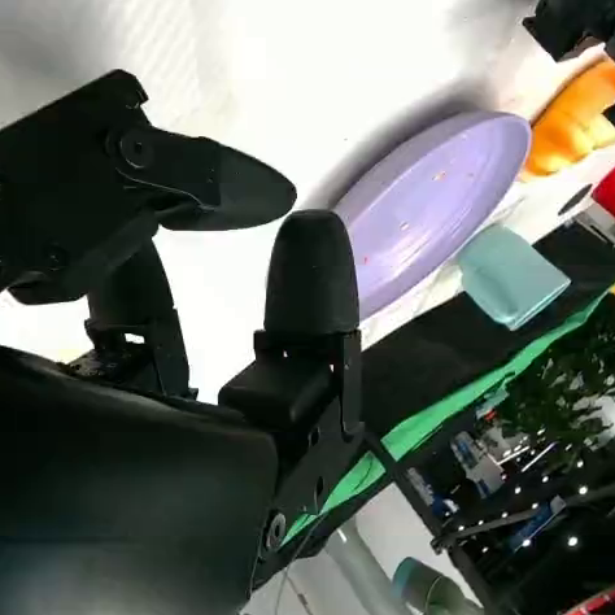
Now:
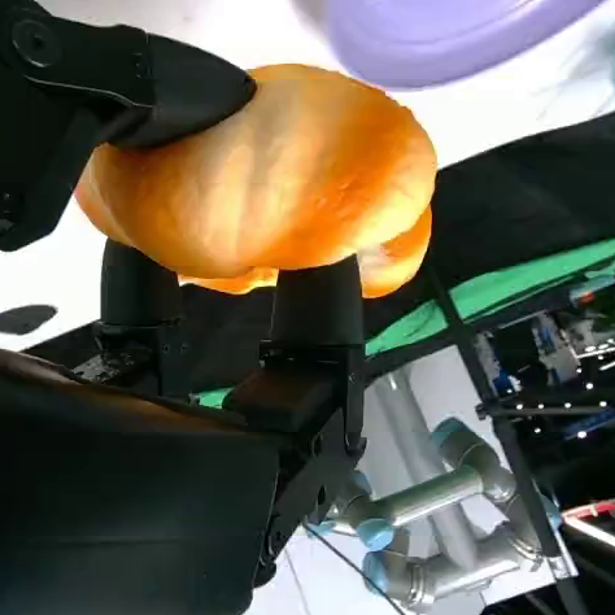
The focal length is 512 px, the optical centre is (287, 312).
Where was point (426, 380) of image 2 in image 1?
[373, 527]
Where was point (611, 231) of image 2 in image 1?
[493, 364]
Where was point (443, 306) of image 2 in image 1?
[378, 454]
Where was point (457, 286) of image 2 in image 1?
[387, 434]
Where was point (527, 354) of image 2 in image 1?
[453, 473]
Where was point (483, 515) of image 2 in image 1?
out of view
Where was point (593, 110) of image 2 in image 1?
[455, 291]
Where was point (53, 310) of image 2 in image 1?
hidden
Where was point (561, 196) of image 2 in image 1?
[447, 343]
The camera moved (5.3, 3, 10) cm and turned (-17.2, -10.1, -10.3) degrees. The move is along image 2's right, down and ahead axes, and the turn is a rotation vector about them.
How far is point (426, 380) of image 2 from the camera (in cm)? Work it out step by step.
Same point in image 1: (373, 527)
Lens distortion: small
Corrected for the turn = (373, 527) rotated by (17.2, 10.1, 10.3) degrees = (433, 386)
Parallax in x = 433 - 426 = 7 px, too small to triangulate
Depth by eye: about 179.0 cm
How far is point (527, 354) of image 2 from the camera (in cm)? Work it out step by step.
Same point in image 1: (453, 473)
Lens distortion: small
Corrected for the turn = (453, 473) rotated by (17.2, 10.1, 10.3) degrees = (528, 355)
Parallax in x = 528 - 527 = 1 px, too small to triangulate
Depth by eye: about 324.1 cm
